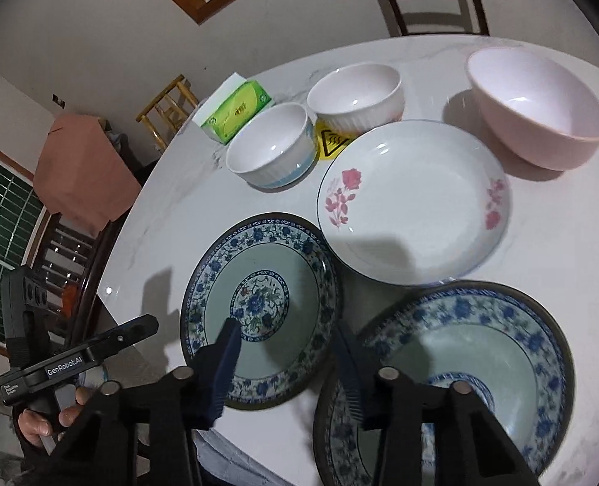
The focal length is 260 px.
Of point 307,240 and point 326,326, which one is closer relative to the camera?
point 326,326

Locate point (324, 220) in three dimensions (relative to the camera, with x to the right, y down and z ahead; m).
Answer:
(0.022, -0.020, 0.222)

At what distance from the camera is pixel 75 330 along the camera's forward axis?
156.8 cm

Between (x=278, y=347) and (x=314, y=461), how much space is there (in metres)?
0.110

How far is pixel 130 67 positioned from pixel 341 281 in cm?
186.6

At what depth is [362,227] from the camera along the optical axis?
228mm

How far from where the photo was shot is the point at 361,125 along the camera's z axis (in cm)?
23.5

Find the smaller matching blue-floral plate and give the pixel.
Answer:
(509, 343)

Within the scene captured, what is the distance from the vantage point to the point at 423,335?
0.156 meters

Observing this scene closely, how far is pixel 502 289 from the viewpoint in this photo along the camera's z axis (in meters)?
0.129

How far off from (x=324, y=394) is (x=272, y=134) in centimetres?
30.4

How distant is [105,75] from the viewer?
1.120 m

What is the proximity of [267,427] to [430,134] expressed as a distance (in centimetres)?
31.3

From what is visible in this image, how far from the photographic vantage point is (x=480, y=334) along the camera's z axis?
135 millimetres

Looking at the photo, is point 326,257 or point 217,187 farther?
point 217,187

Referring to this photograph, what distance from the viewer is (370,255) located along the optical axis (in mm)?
214

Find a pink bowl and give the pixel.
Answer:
[538,107]

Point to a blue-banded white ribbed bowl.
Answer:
(269,157)

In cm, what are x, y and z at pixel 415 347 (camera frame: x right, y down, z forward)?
(8.3, 7.2, 15.6)

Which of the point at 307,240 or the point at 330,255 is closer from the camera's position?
the point at 330,255
